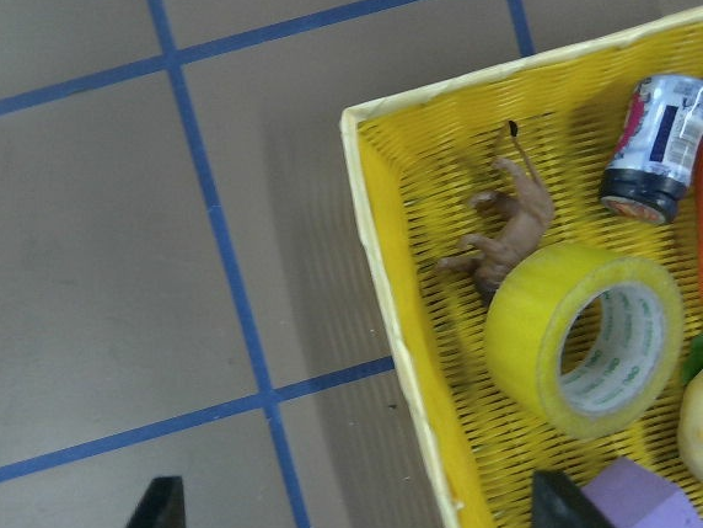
Please find the distance between the roll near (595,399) and the gripper's fingertips.
(A) 0.252m
(B) 0.153m
Answer: A
